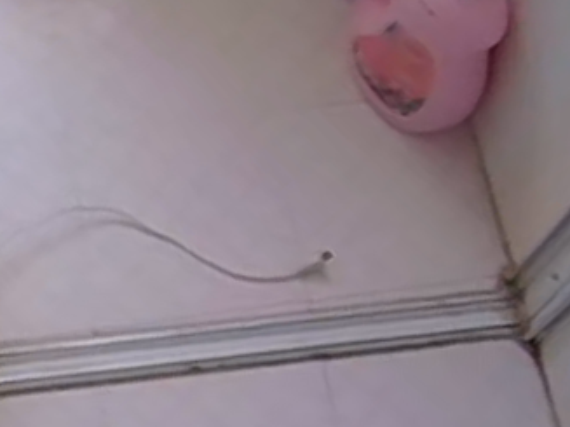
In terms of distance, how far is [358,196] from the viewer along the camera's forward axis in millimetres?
1539

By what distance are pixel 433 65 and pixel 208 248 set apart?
0.399 m

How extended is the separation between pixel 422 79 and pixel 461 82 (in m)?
0.052

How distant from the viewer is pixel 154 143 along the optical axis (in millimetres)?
1518

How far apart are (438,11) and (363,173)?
271 mm

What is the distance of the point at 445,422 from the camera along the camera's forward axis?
4.630 feet

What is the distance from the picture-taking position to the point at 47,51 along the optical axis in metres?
1.539

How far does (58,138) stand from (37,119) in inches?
1.64

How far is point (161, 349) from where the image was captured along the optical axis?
1.446 m

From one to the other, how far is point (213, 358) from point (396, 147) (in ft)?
1.366

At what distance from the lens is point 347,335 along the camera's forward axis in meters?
1.462

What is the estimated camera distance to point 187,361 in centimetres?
143.0

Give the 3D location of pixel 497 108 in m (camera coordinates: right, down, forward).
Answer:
(0.296, -0.148, 1.523)

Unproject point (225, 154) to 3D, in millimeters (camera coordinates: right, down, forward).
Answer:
(-86, -86, 1528)

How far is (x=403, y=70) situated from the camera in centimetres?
150.1

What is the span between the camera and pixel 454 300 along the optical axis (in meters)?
1.501

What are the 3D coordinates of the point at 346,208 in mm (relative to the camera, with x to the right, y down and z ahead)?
(85, -8, 1526)

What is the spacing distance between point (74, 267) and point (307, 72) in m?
0.569
